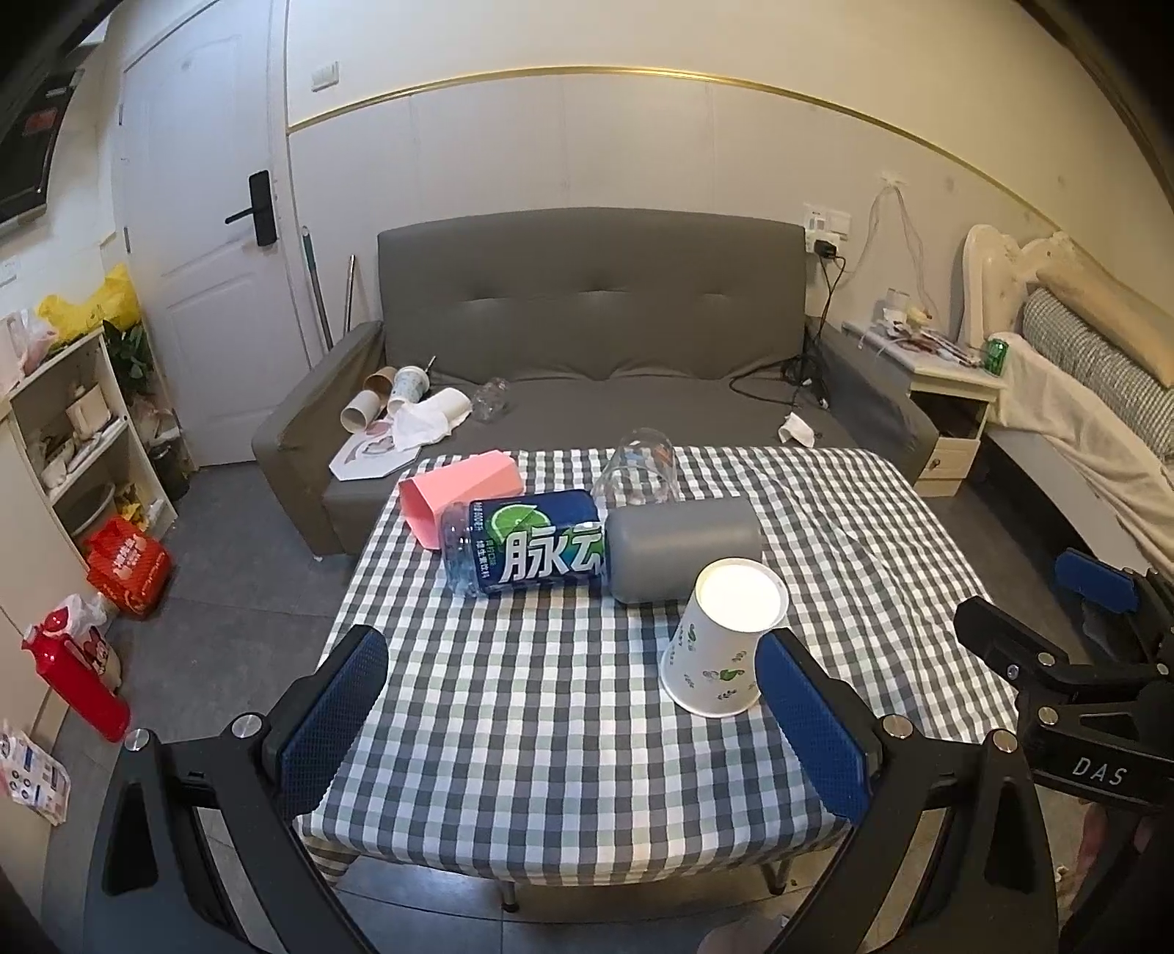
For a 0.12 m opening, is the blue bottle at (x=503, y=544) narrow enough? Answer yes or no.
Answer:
Yes.
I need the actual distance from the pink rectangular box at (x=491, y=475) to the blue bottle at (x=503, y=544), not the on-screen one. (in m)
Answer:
0.098 m.
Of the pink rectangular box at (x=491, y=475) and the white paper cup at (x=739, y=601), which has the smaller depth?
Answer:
The white paper cup.
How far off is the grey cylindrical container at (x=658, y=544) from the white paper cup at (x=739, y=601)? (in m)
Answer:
0.078 m.
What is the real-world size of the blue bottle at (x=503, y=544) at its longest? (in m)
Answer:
0.111 m.
